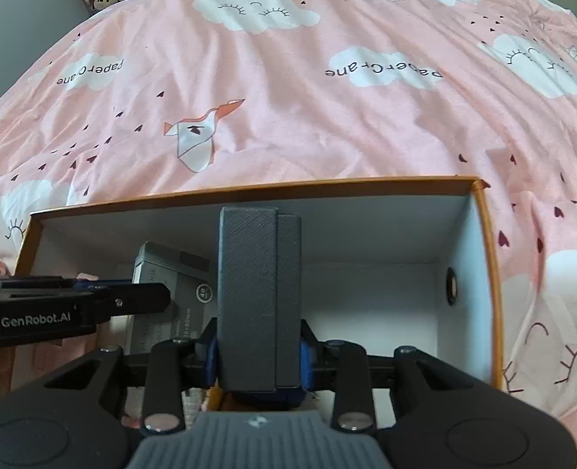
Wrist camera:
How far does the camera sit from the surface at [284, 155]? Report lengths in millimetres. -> From where the picture was taken, the surface at [284, 155] is about 299 millimetres away.
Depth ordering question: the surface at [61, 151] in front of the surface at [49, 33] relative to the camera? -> yes
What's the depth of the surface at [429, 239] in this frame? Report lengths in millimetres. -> The distance from the camera to the surface at [429, 239] comes out to 196 millimetres.
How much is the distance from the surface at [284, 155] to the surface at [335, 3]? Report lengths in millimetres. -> Going straight from the surface at [284, 155] to the surface at [335, 3] covers 493 millimetres.
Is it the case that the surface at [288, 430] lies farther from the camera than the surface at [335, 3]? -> no
